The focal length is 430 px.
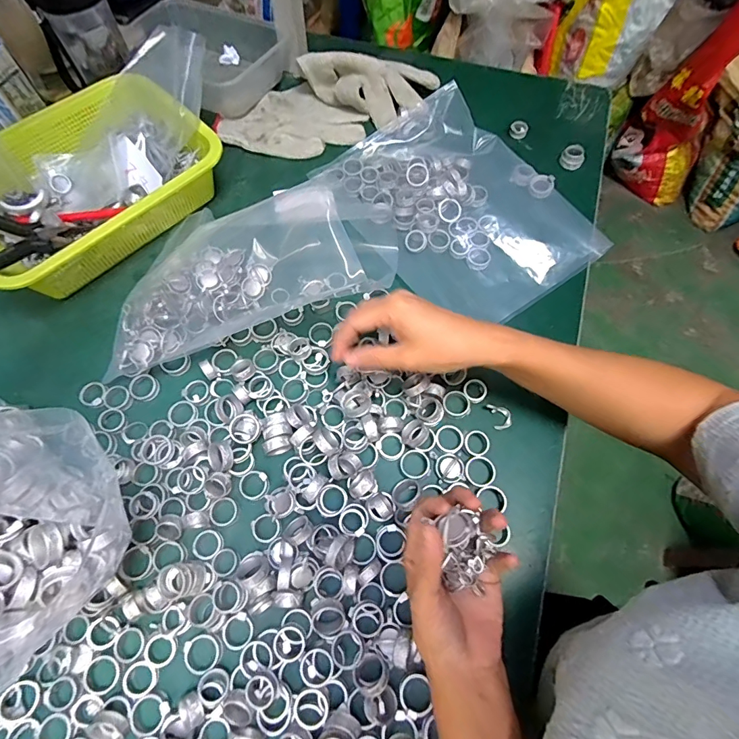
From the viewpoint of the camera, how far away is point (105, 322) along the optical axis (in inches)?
18.15

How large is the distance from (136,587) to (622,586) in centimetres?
113.7

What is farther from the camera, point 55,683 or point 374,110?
point 374,110

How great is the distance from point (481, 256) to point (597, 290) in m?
1.071

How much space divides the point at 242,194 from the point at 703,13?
1549 millimetres

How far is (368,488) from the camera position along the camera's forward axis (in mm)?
366

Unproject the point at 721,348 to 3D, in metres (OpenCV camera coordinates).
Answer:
(1.086, -0.065, 1.320)

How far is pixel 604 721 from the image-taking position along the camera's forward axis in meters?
0.214

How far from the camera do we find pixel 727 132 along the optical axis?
1361 mm

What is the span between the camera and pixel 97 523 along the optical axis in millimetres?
287

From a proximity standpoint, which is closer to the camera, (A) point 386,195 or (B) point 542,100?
(A) point 386,195

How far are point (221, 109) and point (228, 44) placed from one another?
0.137 meters

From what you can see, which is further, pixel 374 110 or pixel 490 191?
pixel 374 110

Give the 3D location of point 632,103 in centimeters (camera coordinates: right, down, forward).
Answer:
(86.3, -87.3, 140.2)

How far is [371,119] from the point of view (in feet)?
1.897

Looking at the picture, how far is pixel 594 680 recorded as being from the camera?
230mm

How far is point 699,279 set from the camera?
1.408 m

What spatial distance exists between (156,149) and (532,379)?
1.559ft

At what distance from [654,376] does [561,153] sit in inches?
13.75

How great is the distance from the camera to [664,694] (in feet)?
0.663

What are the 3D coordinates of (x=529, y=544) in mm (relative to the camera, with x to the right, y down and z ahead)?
(142, 155, 377)

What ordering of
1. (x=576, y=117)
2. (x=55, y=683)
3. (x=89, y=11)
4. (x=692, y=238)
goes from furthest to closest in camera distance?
(x=692, y=238)
(x=576, y=117)
(x=89, y=11)
(x=55, y=683)

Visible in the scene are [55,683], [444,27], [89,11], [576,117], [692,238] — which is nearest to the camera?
[55,683]
